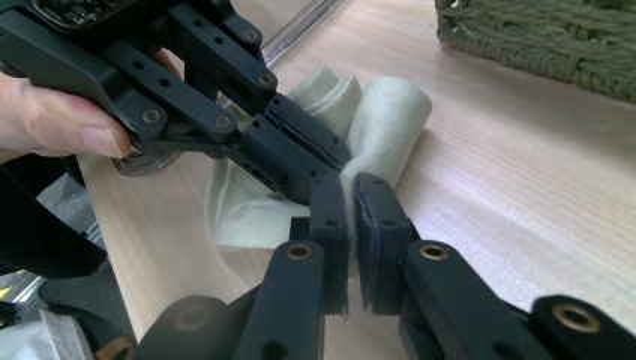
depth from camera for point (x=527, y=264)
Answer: 10.3 centimeters
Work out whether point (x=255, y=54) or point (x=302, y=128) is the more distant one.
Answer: point (x=255, y=54)
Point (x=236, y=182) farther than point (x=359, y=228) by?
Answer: 5.8 centimeters
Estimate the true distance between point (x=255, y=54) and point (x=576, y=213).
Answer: 13.2 centimeters
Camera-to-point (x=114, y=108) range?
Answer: 10.3 centimeters
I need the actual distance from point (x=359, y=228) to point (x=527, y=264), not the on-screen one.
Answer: 5.9 centimeters
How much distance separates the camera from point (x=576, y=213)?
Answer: 10.4 centimeters
